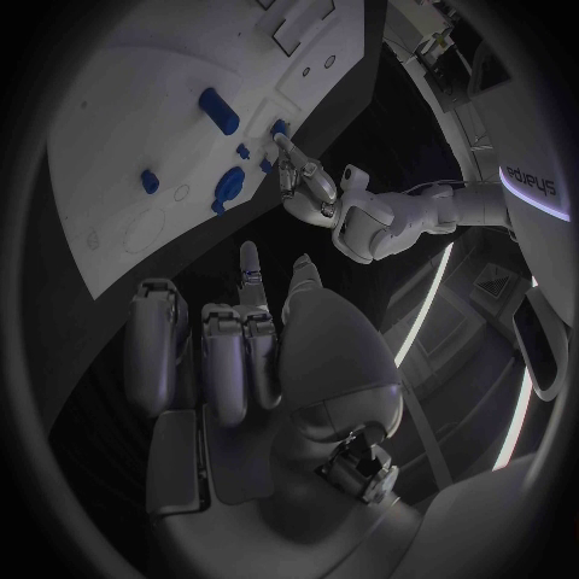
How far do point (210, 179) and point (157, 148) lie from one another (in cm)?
12.5

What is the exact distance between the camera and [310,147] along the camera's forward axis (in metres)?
0.452

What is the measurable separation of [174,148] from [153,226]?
101 millimetres

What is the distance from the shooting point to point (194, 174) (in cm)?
16.3

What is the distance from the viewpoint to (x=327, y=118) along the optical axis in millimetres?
344

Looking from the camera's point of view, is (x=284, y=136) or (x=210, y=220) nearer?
(x=284, y=136)

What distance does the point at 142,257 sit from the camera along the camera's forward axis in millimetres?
180

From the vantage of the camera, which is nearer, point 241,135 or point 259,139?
point 241,135

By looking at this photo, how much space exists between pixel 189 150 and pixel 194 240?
224mm

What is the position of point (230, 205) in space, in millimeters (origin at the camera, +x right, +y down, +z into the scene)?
(-124, -153, 337)

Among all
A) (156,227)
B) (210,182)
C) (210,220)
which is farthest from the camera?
(210,220)

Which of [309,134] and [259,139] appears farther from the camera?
[309,134]

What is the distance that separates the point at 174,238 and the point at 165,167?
14.5 centimetres

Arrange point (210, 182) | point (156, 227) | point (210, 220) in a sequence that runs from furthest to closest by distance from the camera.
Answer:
1. point (210, 220)
2. point (210, 182)
3. point (156, 227)

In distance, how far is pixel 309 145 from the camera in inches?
16.93

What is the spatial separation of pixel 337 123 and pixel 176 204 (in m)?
0.547

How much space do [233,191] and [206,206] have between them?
0.172 ft

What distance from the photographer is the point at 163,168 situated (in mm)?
107

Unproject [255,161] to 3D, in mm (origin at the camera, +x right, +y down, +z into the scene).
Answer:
(-58, -197, 269)

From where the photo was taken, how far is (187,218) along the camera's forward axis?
0.747ft

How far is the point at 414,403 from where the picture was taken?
1.671m

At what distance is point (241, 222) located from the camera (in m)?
0.518

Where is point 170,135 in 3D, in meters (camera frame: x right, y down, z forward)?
(-0.093, -0.100, 0.088)
